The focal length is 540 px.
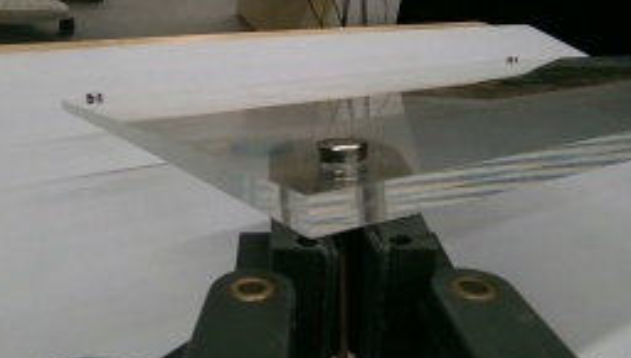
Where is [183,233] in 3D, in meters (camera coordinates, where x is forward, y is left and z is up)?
(0.269, 0.068, -0.028)

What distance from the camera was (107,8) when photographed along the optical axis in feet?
6.41

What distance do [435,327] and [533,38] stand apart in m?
0.64

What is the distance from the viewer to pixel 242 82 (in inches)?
16.30

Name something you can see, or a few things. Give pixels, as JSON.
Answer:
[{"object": "short silvery stud", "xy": [341, 151]}]

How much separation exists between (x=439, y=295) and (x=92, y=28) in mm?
1975

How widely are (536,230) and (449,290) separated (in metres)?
0.28

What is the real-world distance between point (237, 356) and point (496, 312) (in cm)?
3.3

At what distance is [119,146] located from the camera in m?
0.32

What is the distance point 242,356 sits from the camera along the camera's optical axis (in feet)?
0.20

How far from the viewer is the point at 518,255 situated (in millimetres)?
307

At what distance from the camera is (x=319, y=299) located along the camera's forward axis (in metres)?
0.08

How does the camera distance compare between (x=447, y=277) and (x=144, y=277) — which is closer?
(x=447, y=277)

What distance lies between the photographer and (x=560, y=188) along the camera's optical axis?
37.3 centimetres

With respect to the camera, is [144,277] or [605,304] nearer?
[144,277]

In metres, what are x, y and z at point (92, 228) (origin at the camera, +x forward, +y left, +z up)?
(0.259, 0.111, -0.025)

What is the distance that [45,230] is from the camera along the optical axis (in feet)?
0.83

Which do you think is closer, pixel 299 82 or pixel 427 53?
pixel 299 82
